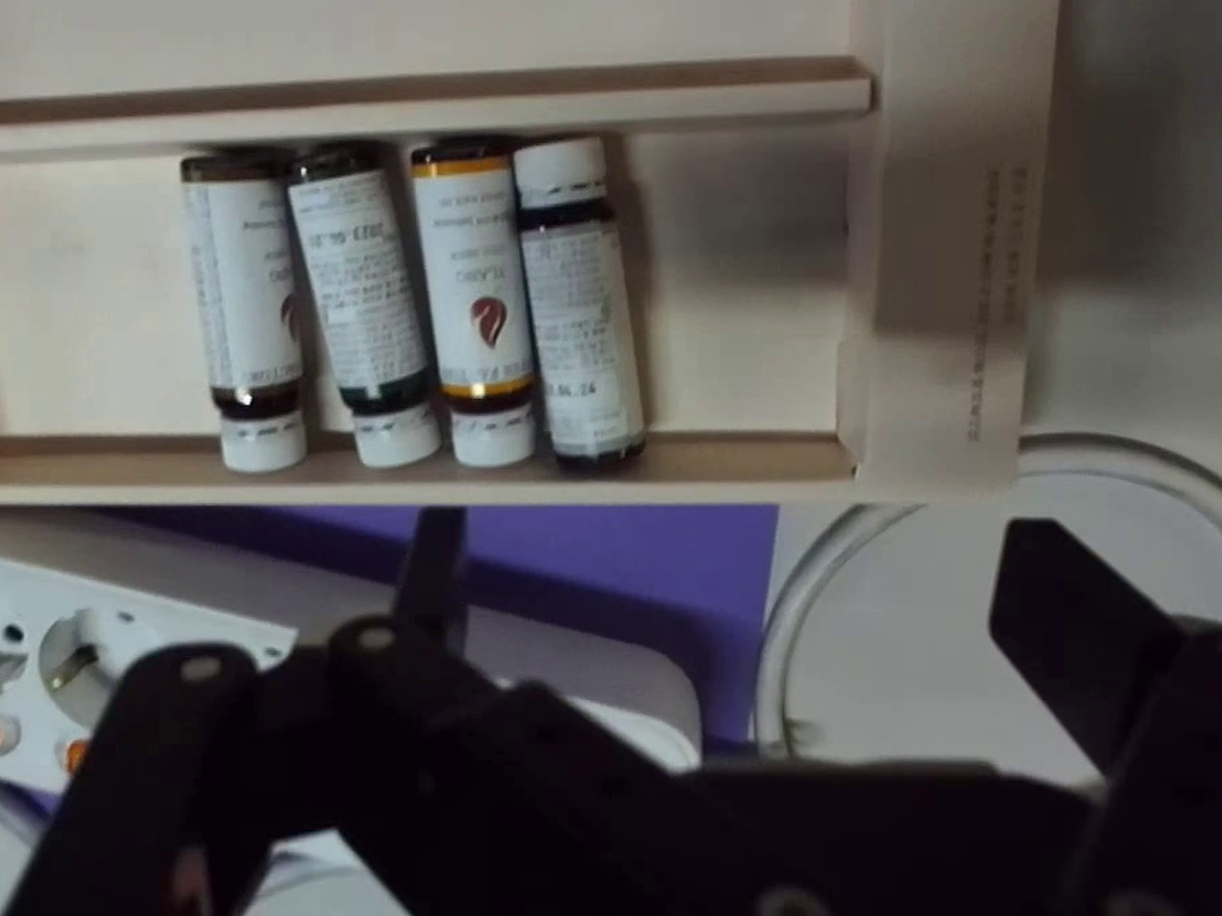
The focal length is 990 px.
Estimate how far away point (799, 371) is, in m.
0.258
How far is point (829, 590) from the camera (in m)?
0.280
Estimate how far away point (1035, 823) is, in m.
0.089
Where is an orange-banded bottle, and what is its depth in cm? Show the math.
Position in the image: (466, 197)
Edges: (458, 140), (495, 466)
Span in the image = √((495 - 458)² + (466 - 140)²) = 328 px
Physical span ≈ 8.0 cm
Depth = focal length · physical span / span in the image = 990 · 8.0 / 328 = 24.1 cm
